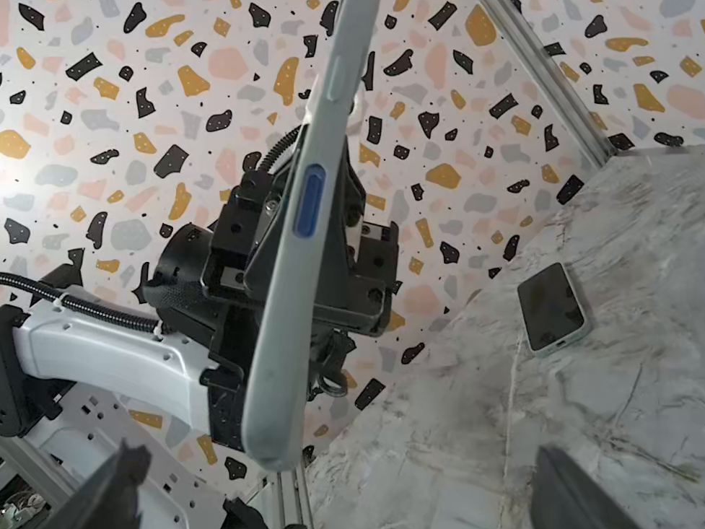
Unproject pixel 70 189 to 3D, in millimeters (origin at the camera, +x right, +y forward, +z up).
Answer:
(-451, 752, 114)

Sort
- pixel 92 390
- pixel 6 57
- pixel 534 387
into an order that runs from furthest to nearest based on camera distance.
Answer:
1. pixel 6 57
2. pixel 534 387
3. pixel 92 390

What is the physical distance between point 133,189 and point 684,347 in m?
0.751

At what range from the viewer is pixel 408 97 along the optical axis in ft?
2.710

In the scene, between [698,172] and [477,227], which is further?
[477,227]

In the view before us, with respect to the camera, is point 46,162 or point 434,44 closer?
point 46,162

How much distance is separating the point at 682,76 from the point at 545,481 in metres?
0.749

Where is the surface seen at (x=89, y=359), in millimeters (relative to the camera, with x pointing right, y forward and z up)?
(-204, 381, -66)

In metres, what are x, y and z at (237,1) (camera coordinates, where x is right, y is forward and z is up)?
(-0.193, 0.759, 0.411)

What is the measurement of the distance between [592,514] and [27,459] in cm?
88.9

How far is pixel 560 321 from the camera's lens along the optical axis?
2.001 feet

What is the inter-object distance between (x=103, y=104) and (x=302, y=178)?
74.8cm

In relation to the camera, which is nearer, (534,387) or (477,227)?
(534,387)

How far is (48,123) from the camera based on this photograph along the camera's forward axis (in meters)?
0.734

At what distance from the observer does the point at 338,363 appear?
0.358m

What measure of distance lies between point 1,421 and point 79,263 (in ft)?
1.302

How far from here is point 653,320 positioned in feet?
1.737

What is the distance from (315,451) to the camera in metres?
0.875

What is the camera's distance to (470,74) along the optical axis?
83.5 cm

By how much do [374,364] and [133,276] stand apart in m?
0.429

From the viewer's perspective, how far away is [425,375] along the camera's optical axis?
2.467 ft

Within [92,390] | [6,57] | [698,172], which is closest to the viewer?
[92,390]

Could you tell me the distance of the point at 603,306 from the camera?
595mm
